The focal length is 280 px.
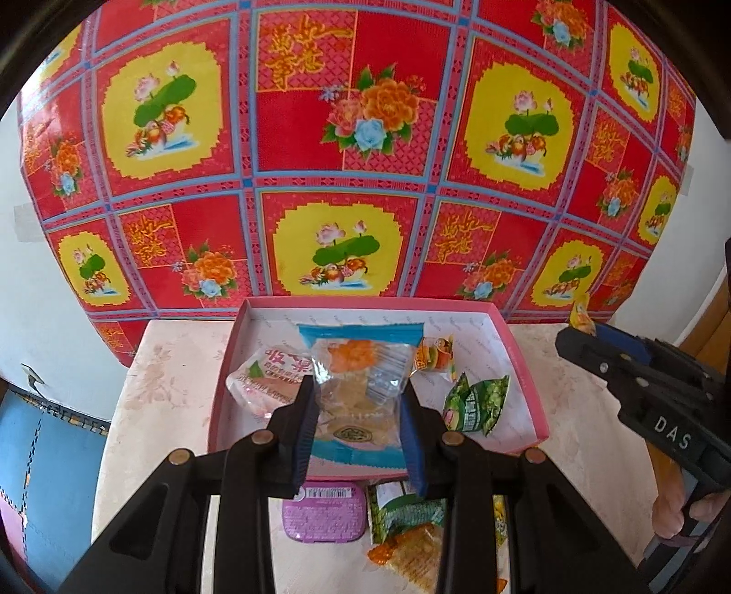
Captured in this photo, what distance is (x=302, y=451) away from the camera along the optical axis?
0.08 meters

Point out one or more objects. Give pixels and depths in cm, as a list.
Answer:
- green packet (477,402): 21.1 cm
- small orange candy (434,354): 25.4 cm
- pink tray (487,348): 29.2 cm
- purple tin (325,512): 15.6 cm
- pink-wrapped cake (264,375): 20.8 cm

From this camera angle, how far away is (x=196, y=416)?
0.688ft

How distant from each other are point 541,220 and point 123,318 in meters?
0.51

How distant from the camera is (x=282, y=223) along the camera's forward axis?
223 mm

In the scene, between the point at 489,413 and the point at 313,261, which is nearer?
the point at 489,413

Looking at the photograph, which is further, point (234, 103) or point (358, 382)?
point (234, 103)

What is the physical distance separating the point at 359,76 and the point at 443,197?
0.12 meters

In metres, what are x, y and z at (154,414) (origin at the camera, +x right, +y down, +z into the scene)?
(-0.187, 0.096, 0.200)

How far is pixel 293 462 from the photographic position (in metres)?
0.07

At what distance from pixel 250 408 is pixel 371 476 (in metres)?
0.10

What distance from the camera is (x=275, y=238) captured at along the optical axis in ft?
0.76

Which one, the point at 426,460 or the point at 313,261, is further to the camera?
the point at 313,261

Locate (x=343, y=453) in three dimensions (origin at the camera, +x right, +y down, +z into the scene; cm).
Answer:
(-0.4, 6.0, 10.8)

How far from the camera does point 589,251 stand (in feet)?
0.82

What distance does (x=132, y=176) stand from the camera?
161 millimetres

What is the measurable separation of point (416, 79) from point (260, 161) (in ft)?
0.43

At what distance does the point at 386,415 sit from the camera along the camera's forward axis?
0.357 ft
